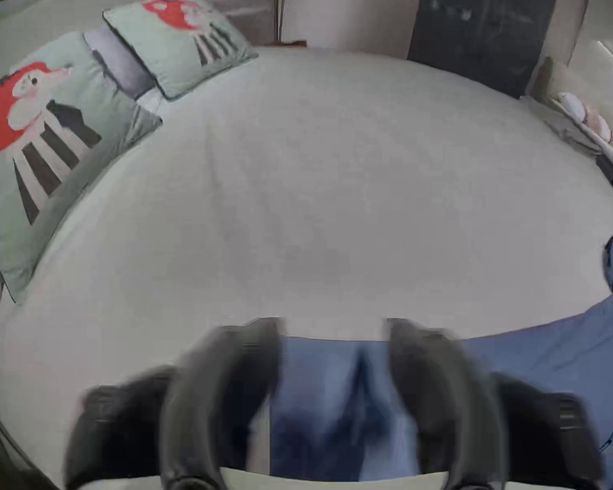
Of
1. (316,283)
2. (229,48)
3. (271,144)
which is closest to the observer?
(316,283)

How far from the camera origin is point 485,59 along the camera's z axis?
4.326 ft

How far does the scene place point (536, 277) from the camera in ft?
0.561

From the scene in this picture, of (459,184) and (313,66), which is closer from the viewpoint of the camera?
(459,184)

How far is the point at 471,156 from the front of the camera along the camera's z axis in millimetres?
289

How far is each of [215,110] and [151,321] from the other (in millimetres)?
375

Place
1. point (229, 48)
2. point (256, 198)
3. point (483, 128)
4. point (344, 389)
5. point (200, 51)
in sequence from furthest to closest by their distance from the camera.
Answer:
point (229, 48) → point (200, 51) → point (483, 128) → point (256, 198) → point (344, 389)

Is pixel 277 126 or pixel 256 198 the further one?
pixel 277 126

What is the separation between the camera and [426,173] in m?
0.260

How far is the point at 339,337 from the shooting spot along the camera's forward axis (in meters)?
0.162

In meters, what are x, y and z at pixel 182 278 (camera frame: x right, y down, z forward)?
(-0.111, 0.031, 0.190)

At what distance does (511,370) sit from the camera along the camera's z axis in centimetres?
11.5

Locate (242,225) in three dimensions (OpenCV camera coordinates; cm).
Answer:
(-6.2, -1.8, 22.0)

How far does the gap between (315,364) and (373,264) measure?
0.318ft

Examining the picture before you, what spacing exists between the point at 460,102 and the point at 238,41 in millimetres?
700

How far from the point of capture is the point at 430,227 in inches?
8.39

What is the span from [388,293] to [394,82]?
56.9 cm

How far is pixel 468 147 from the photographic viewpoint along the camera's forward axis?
0.997ft

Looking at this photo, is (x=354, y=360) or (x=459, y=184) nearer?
(x=354, y=360)

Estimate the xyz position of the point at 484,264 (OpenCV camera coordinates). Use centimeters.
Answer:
(17.7, 2.4, 18.7)

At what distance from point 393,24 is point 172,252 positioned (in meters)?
2.544

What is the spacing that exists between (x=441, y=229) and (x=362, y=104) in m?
0.299

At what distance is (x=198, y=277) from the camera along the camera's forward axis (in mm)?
190
